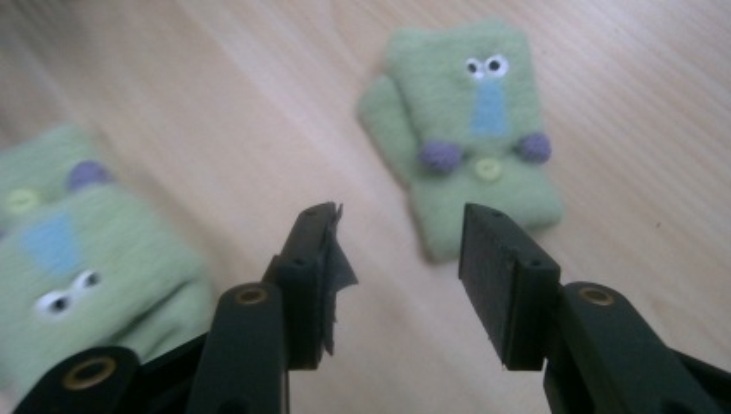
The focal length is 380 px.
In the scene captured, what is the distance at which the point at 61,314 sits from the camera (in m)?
0.121

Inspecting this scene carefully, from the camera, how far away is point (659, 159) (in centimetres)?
18.8

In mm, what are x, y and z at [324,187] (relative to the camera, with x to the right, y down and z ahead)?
(-18, -9, 171)

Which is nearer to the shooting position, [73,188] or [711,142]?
[73,188]

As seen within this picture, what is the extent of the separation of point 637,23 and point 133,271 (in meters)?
0.284

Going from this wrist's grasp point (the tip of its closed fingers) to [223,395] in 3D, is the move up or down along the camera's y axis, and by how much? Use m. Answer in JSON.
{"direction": "down", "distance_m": 0.018}

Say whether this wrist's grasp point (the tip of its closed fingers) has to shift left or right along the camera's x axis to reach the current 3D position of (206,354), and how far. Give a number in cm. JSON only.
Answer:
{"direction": "left", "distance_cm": 3.2}

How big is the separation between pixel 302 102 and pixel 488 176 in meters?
0.095

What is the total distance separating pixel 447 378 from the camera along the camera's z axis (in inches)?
5.88

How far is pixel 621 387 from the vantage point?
0.156 feet

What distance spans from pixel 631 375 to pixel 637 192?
166mm

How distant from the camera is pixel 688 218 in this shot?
17.9 centimetres

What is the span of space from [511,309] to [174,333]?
119mm

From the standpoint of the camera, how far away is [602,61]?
20.5 cm

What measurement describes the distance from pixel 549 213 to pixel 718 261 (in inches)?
3.64

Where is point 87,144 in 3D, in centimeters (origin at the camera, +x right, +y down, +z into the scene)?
(-12.0, -2.7, 16.1)

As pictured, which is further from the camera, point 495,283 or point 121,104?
point 121,104

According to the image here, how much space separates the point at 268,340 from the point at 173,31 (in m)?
0.194

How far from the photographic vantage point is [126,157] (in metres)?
0.170

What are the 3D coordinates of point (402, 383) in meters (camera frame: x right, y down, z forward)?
(0.015, 0.070, 0.148)

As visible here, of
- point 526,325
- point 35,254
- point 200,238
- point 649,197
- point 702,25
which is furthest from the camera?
point 702,25

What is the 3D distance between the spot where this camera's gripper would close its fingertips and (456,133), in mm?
67

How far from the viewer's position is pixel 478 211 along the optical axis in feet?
0.312

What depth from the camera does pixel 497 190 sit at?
0.156 meters

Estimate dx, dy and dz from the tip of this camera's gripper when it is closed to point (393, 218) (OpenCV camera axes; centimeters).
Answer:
(0.4, -0.1, 5.6)

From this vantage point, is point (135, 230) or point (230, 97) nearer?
point (135, 230)

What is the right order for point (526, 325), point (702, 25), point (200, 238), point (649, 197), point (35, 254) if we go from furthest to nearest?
1. point (702, 25)
2. point (649, 197)
3. point (200, 238)
4. point (35, 254)
5. point (526, 325)
